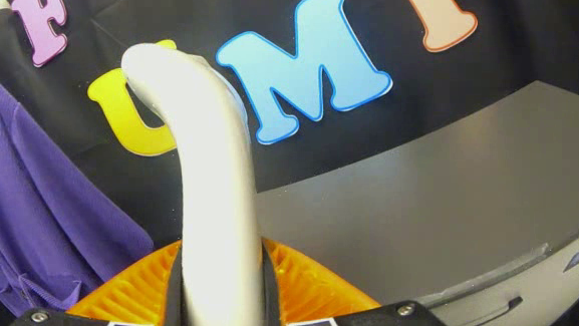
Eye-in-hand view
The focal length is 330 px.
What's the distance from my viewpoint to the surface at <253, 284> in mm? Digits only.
110
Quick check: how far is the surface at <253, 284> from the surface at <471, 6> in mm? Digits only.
855
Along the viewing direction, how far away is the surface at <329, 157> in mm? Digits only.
818
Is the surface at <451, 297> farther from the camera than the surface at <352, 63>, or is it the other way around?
surface at <352, 63>
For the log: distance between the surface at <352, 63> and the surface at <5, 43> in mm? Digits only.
1132
